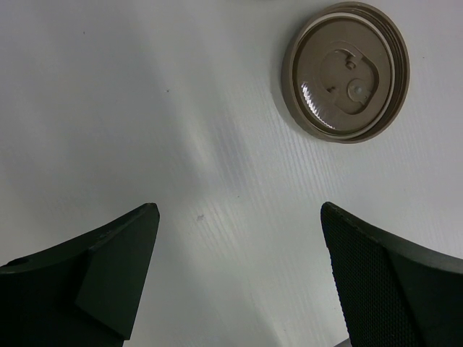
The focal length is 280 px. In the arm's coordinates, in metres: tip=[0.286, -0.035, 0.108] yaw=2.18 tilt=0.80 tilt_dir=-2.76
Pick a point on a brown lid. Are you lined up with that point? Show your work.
Brown lid: at (346, 71)
Going straight down, the gripper lands at: (213, 185)
Gap right in the image ≈ 0.119 m
Gap up in the image ≈ 0.099 m
Image right, in the arm's axes = (cos(yaw), sin(yaw)) = (cos(2.18), sin(2.18)) = (-0.572, 0.820)
Image up, in the arm's axes = (-sin(yaw), cos(yaw)) = (-0.820, -0.572)
Move = gap right × image right + gap up × image up = 0.119 × (-0.572, 0.820) + 0.099 × (-0.820, -0.572) = (-0.149, 0.041) m
Target = tip + move = (0.286, -0.035) + (-0.149, 0.041) = (0.137, 0.006) m
Length of the move = √((-0.149)² + 0.041²) = 0.155 m
Lined up (within 0.02 m)? 0.155 ≥ 0.02, so no
